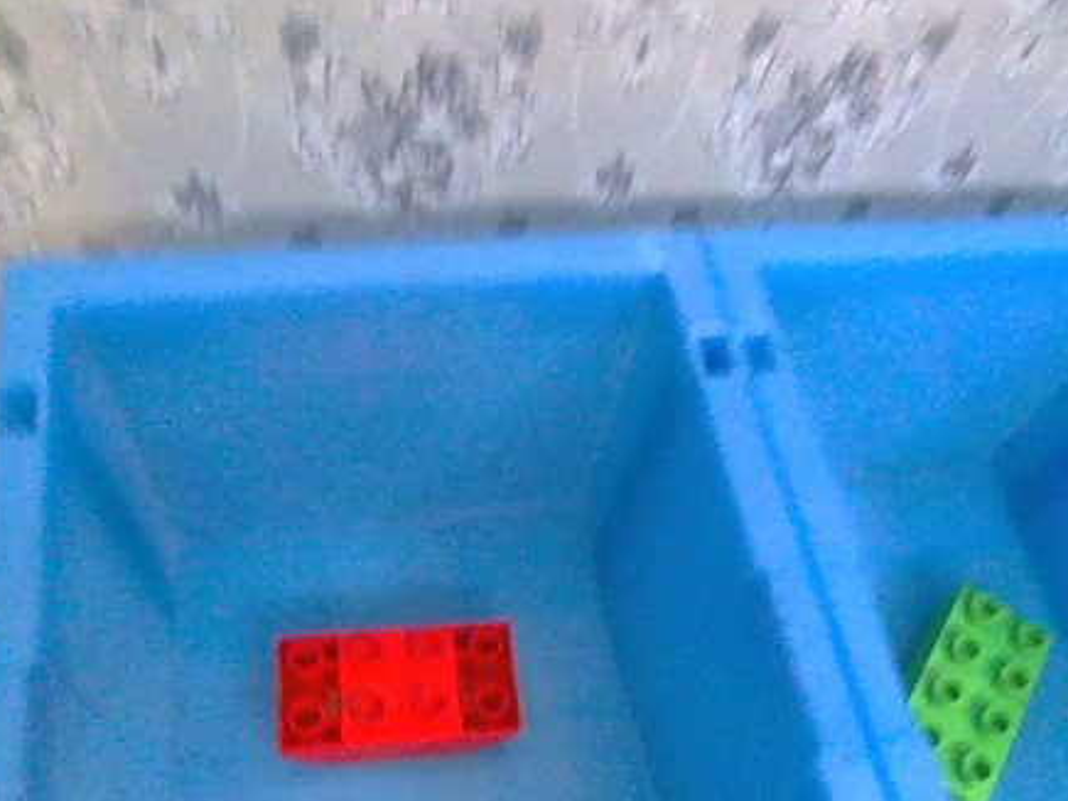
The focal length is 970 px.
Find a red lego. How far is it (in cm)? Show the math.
Pixel: (374, 691)
Edges: (278, 700), (513, 685)
Size in the image = sqrt((513 - 278)**2 + (700 - 685)**2) = 235 px
True size ~ 6.2 cm
Distance = focal length * true size / size in the image = 970 * 6.2 / 235 = 25.6 cm
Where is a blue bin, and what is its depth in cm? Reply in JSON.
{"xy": [254, 445], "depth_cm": 24.9}
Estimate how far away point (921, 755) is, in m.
0.176
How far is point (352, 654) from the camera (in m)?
0.260
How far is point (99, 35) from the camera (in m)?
0.210
